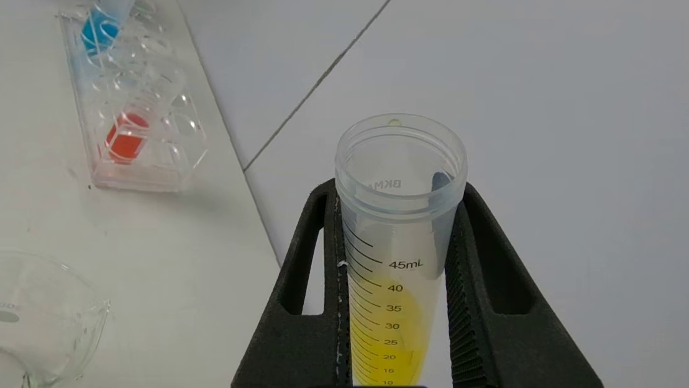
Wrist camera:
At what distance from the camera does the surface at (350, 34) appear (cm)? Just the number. 42.9
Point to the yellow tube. (393, 254)
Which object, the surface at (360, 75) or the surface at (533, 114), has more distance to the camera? surface at (360, 75)
